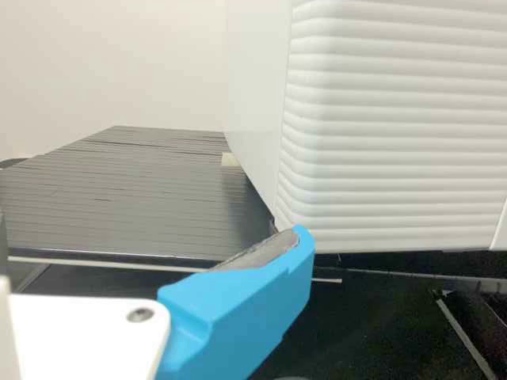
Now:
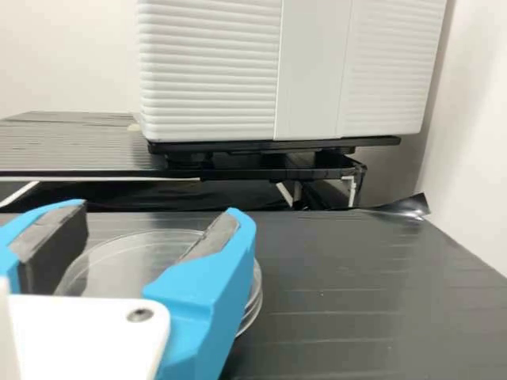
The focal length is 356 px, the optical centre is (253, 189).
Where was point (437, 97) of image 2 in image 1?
out of view
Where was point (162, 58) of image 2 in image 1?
[336, 133]
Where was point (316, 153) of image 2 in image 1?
hidden
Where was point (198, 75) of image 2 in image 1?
[386, 158]
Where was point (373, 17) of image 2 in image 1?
out of view
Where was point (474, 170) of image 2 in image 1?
out of view
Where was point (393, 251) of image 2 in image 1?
out of view
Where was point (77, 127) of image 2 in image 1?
[162, 157]
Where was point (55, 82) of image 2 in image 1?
[136, 93]
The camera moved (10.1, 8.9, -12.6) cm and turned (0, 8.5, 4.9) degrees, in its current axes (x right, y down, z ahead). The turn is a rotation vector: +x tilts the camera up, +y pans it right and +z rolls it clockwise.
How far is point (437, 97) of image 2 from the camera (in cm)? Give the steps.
In image 1: out of view, so can't triangulate
Estimated depth ≈ 46.9 cm
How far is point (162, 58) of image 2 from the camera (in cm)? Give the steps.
In image 1: (336, 133)
Lens distortion: small
Without the rotation = (336, 133) rotated by (0, -8.5, -4.9) degrees = (277, 130)
Disparity in x = 277 - 162 = 115 px
Pixels from centre = 277 - 253 = 24 px
Depth = (focal length × move right - pixels from centre × move ahead) / disparity = (356 × 10.1 - 24 × (-12.6)) / 115 = (3595.6 - (-302.4)) / 115 = 3898 / 115 = 33.9 cm
